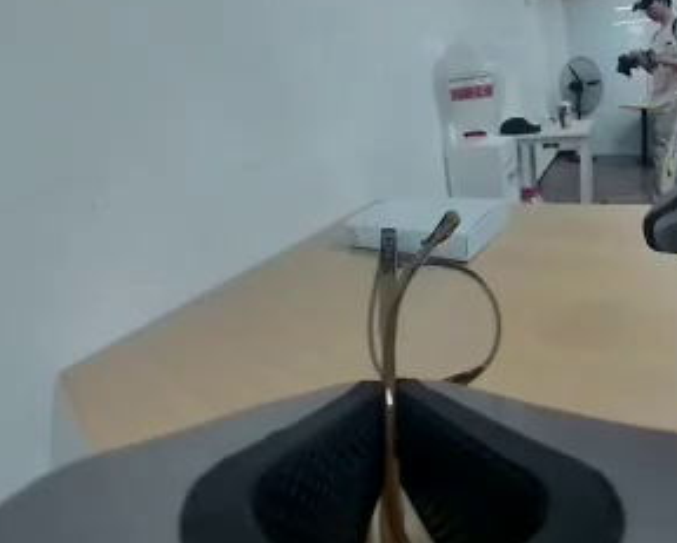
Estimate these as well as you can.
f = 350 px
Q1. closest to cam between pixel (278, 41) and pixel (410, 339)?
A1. Pixel (410, 339).

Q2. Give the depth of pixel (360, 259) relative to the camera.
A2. Around 0.772 m.

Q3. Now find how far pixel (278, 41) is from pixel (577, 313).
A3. Around 0.894 m.

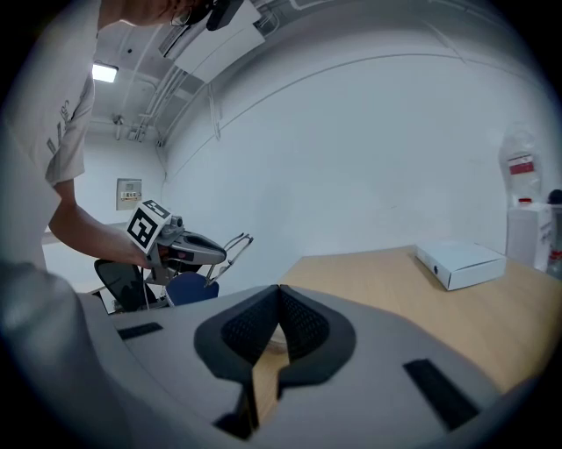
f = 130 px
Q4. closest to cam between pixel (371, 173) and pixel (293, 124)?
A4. Pixel (371, 173).

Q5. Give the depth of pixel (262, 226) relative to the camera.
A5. Around 1.027 m.

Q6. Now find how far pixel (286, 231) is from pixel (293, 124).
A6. Around 0.777 m.

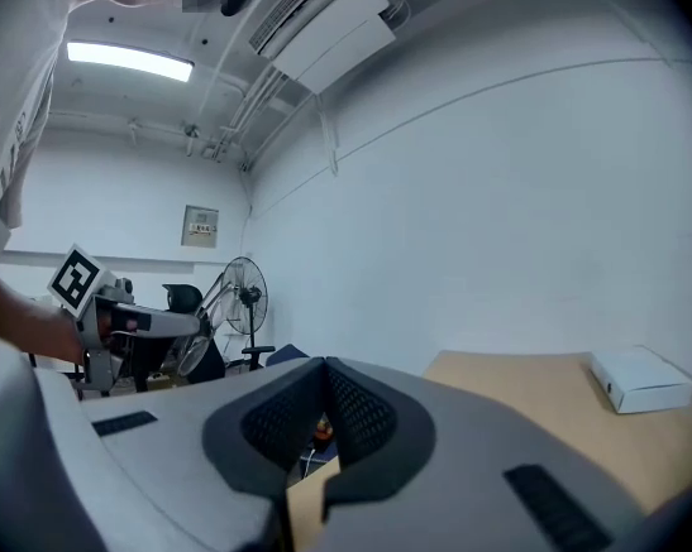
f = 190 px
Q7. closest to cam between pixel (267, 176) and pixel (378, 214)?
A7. Pixel (378, 214).

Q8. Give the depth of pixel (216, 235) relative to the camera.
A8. Around 2.189 m.

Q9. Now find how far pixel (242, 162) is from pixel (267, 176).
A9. Around 0.697 m.

